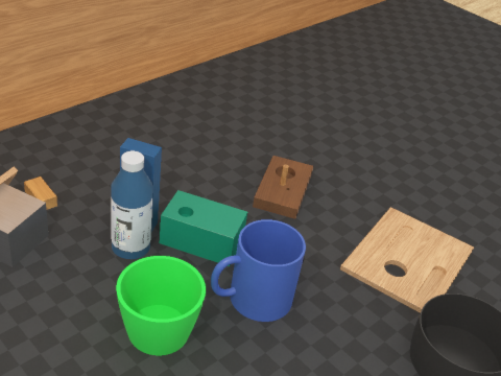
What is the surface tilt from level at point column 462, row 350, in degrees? around 0°
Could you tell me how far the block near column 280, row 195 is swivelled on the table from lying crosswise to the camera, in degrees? around 74°
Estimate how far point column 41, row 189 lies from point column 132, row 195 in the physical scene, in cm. around 21.4 centimetres
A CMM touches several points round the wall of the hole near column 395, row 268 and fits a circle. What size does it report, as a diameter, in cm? around 3.5 centimetres
